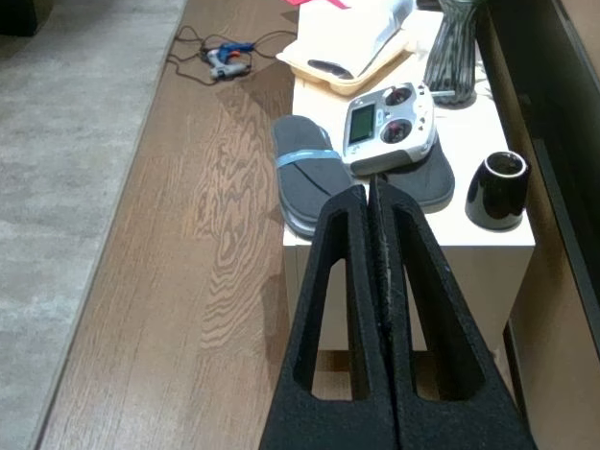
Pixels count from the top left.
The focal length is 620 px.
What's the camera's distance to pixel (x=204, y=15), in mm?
2147
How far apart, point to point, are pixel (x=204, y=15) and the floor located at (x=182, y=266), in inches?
43.6
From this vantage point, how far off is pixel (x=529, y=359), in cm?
109.5
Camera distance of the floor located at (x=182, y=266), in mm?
1401
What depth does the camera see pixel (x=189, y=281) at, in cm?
137.5
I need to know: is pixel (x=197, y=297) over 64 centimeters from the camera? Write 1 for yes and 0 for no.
1
